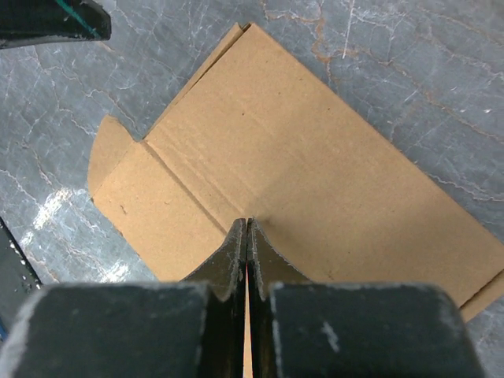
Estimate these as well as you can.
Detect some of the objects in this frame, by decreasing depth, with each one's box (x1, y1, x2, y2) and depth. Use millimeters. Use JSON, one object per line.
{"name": "brown cardboard box", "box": [88, 25, 504, 318], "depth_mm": 161}
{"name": "black plastic object", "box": [0, 0, 111, 49], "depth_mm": 135}

